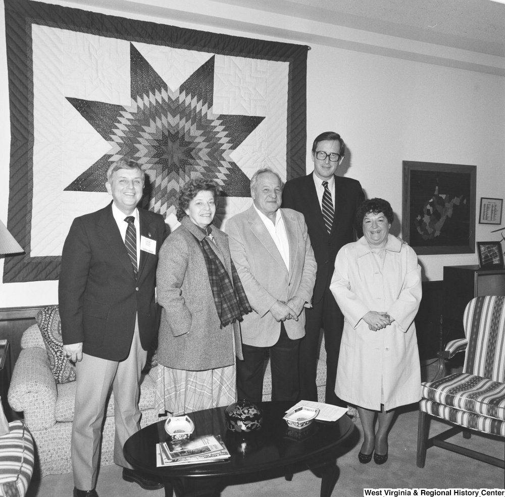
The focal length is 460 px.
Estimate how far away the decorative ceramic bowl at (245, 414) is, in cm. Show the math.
Edge pixels: (225, 415), (262, 415)
True size ≈ 15.4 cm
Size in the image = 262 − 225 = 37 px
Distance = focal length × true size ÷ size in the image = 460 × 15.4 ÷ 37 = 191.5 cm
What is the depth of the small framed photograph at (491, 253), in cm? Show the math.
Edge pixels: (490, 241), (490, 269)
True size ≈ 27.1 cm
Size in the image = 269 − 241 = 28 px
Distance = focal length × true size ÷ size in the image = 460 × 27.1 ÷ 28 = 445.2 cm
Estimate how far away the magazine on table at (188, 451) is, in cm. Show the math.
Edge pixels: (156, 454), (225, 447)
True size ≈ 26.0 cm
Size in the image = √((225 − 156)² + (454 − 447)²) = 69 px
Distance = focal length × true size ÷ size in the image = 460 × 26.0 ÷ 69 = 173.3 cm
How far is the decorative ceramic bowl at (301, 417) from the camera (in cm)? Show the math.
Edge pixels: (287, 424), (318, 408)
True size ≈ 15.3 cm
Size in the image = √((318 − 287)² + (424 − 408)²) = 35 px
Distance = focal length × true size ÷ size in the image = 460 × 15.3 ÷ 35 = 201.1 cm
